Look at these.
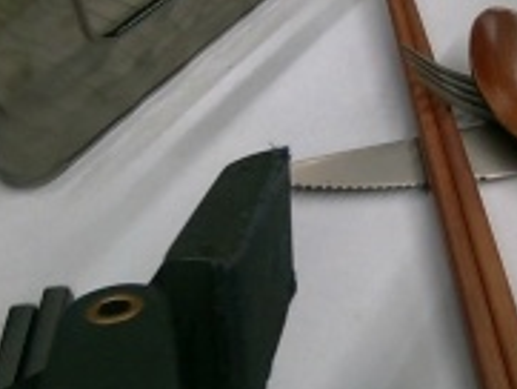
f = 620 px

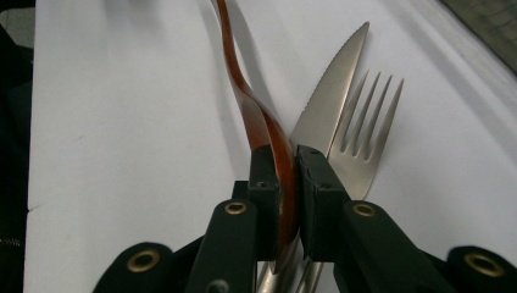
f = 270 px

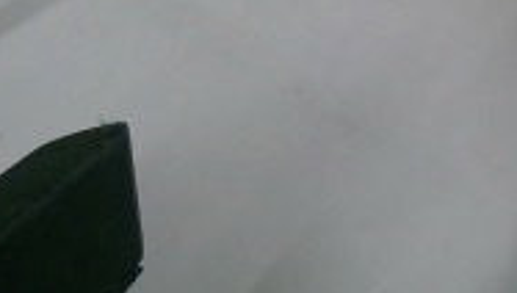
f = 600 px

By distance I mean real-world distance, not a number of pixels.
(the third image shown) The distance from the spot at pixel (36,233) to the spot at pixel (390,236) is 3.3 inches.
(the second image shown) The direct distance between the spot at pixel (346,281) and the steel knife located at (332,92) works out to 3.9 inches.
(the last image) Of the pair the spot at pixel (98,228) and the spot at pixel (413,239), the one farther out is the spot at pixel (413,239).
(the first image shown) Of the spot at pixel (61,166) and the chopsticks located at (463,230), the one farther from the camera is the spot at pixel (61,166).
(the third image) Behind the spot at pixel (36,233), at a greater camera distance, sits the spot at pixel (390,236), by 2.4 inches.
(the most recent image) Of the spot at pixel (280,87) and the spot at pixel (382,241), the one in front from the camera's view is the spot at pixel (382,241).
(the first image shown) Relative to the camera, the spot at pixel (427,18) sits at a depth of 9.3 inches.
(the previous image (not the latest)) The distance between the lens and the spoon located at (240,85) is 5.8 inches.
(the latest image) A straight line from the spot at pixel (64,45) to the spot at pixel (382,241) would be 3.8 inches long.
